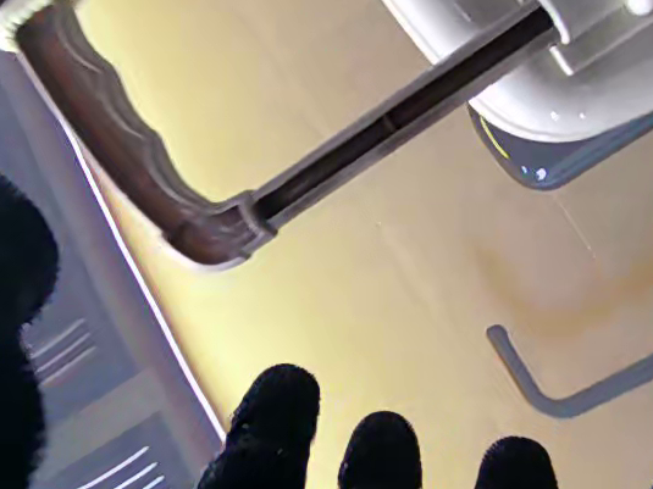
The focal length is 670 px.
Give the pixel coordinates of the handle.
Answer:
(108,142)

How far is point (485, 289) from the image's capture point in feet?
1.238

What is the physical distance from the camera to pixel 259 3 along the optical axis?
44.6cm

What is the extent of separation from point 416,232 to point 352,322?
0.218ft

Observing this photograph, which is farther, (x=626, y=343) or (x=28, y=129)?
(x=28, y=129)

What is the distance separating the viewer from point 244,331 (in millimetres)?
427

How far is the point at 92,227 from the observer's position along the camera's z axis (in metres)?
0.471

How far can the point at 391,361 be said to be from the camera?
394mm

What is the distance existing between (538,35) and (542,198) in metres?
0.242

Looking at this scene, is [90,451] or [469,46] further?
[90,451]

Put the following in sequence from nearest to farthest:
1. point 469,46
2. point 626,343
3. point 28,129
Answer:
1. point 469,46
2. point 626,343
3. point 28,129

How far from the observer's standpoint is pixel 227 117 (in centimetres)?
44.7

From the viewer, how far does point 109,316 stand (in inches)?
18.37

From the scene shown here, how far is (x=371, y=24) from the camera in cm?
41.7

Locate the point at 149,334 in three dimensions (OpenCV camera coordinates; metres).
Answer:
(-0.118, 0.060, 0.455)

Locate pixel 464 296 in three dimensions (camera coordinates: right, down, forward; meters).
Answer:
(0.079, 0.030, 0.382)

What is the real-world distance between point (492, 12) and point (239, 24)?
0.333 metres

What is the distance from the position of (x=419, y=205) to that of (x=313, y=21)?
5.67 inches
